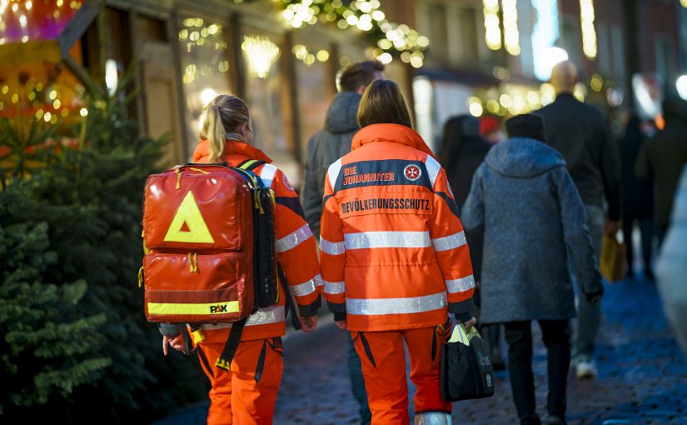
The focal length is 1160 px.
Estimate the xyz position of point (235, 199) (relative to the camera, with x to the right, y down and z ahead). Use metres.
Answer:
(-0.43, -0.05, 4.61)

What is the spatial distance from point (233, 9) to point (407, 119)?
27.6 feet

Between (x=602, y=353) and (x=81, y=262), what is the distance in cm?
411

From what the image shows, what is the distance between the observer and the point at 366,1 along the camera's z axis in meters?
14.9

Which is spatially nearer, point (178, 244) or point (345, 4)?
point (178, 244)

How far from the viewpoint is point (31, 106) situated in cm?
917

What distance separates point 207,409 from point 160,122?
4.57 m

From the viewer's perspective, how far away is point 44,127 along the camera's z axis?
23.4ft

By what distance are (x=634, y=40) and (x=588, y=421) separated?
1723 cm

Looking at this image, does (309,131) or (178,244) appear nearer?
(178,244)

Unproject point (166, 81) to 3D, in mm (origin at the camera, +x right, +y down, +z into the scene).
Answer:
(-1774, -1312, 11609)

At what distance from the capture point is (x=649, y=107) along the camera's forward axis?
62.4ft

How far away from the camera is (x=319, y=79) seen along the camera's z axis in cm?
1630

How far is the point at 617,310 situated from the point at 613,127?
21869mm

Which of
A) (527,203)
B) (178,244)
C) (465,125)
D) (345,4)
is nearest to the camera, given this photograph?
(178,244)

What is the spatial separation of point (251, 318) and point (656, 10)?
44.0 m

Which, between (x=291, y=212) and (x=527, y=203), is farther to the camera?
(x=527, y=203)

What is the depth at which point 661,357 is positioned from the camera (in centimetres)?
844

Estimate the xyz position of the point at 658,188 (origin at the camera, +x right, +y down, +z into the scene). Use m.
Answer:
(3.24, -0.24, 11.93)

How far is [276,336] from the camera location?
4.91 m

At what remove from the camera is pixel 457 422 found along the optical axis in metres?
6.75

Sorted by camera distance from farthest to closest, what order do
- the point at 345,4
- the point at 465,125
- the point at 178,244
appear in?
the point at 345,4, the point at 465,125, the point at 178,244

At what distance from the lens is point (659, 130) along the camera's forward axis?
11938mm
